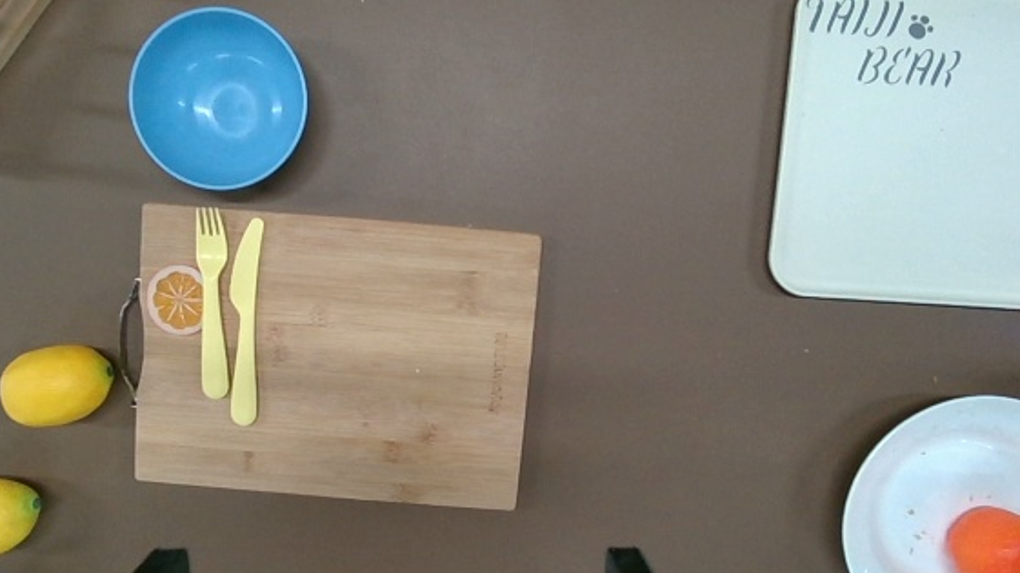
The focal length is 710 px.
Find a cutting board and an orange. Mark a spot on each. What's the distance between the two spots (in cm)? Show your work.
Cutting board: at (395, 326), depth ≈ 58.8 cm
Orange: at (173, 299), depth ≈ 58.4 cm
Offset in the image plane ≈ 18.6 cm
Depth offset = 58.8 - 58.4 = 0.4 cm
Total distance = √(offset in the image plane² + depth offset²) = √(18.6² + 0.4²) = 18.6 cm
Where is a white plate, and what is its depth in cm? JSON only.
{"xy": [950, 461], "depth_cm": 61.0}
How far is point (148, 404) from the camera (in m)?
0.595
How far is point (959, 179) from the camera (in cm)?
58.7
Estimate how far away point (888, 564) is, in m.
0.618
